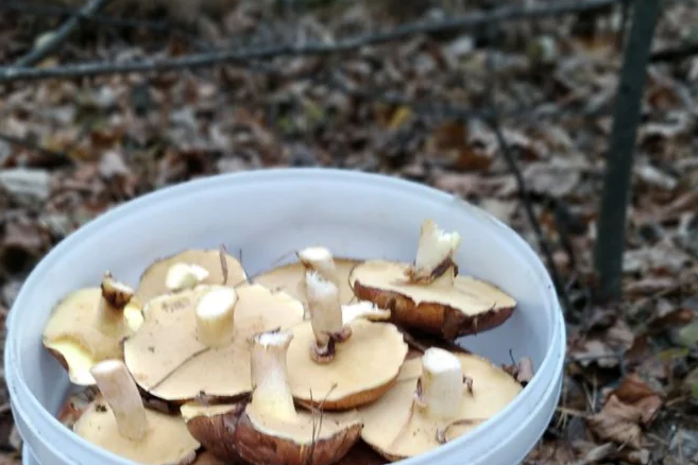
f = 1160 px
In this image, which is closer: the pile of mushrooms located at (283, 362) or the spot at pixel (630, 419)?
pile of mushrooms located at (283, 362)

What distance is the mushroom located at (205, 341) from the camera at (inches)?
22.8

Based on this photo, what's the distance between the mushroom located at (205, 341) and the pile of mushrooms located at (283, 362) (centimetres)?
5.5

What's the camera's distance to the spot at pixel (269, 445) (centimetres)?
50.6

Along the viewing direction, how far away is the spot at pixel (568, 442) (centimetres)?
70.4

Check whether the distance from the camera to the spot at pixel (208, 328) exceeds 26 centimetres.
yes

